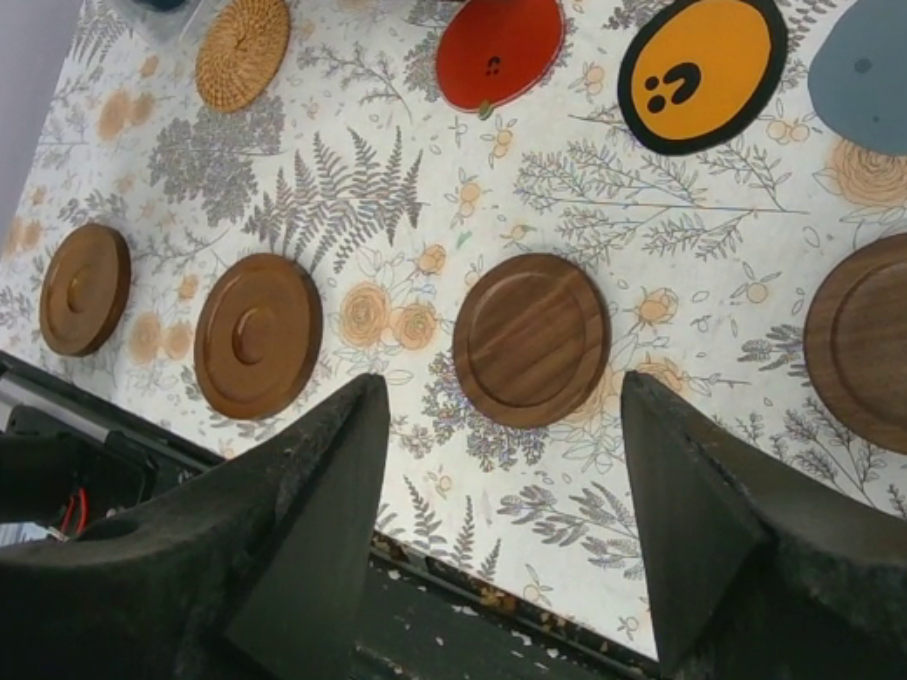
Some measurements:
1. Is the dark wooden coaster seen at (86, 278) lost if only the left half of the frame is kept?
no
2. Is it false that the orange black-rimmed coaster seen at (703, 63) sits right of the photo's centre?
no
